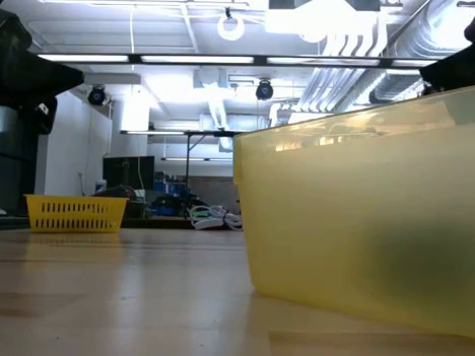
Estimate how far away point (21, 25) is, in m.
0.412
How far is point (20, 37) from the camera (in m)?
0.418
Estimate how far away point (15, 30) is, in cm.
40.7
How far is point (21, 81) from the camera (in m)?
0.362
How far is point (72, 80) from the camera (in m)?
0.386
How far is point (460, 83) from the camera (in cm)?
40.2
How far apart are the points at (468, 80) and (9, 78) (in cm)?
52.8
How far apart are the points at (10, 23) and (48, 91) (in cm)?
9.7
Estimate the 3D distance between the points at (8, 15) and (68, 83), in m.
0.105
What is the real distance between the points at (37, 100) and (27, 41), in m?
0.099
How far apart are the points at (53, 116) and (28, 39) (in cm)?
10.1
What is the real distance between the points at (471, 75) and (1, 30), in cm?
55.2
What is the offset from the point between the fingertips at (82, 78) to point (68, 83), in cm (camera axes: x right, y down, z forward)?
-1.3, 0.8, -0.7
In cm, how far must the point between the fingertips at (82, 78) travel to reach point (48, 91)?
4.2
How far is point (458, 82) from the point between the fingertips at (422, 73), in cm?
4.2
